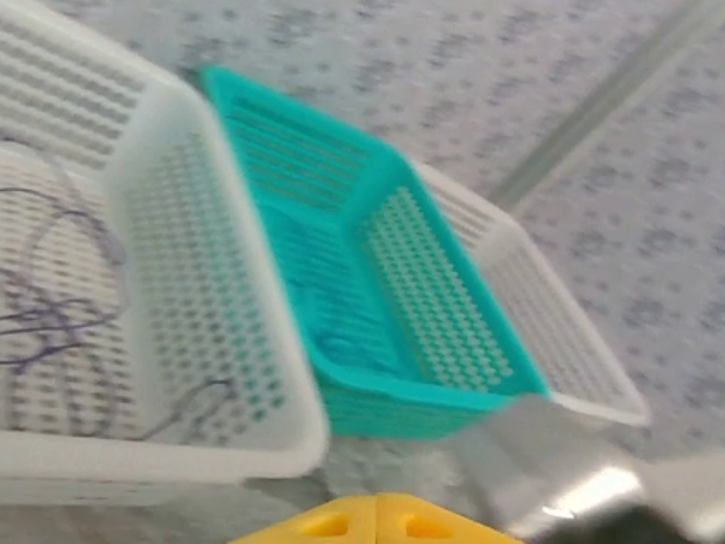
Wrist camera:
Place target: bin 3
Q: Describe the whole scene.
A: Three perforated plastic baskets, two white and one teal between them, sit in a row against a pale surface with a purplish floral pattern. The nearest white basket holds some thin, dark, tangled strands. Yellow gripper fingers show at the bottom edge, next to a blurry, shiny metallic object.
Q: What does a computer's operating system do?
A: It manages the computer's hardware and lets other programs run on it.
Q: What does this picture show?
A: It shows white and teal plastic baskets with perforated sides sitting side by side, seen from just above a yellow gripper.
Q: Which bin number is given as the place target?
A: Bin 3
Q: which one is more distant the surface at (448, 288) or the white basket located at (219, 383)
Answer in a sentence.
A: Comparing the surface at (448, 288) with the white basket located at (219, 383), the object at greater depth is the surface at (448, 288).
